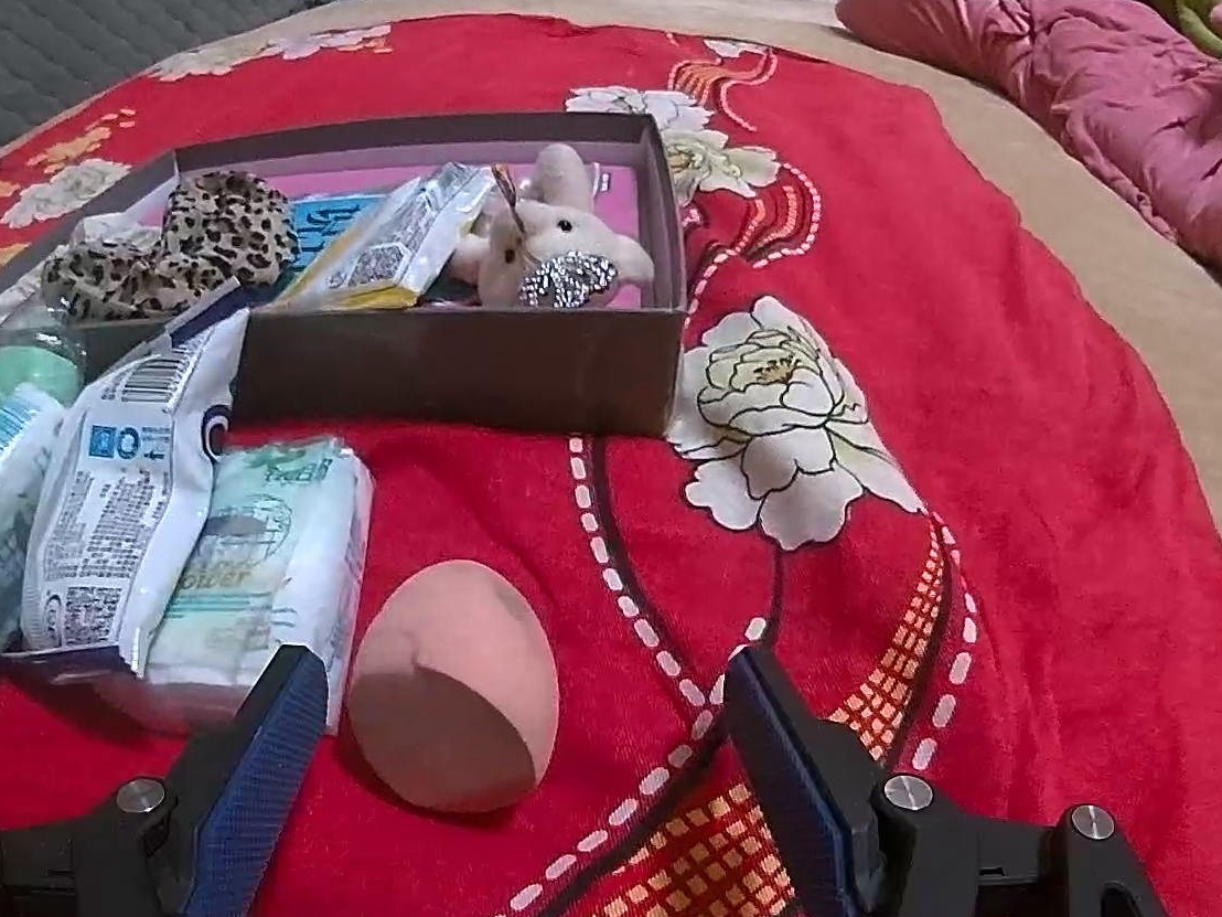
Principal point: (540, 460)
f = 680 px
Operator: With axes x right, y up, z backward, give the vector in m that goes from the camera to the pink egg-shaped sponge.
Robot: (-0.014, -0.037, -0.111)
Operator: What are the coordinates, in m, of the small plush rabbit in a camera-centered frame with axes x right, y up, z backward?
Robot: (0.007, 0.070, -0.192)
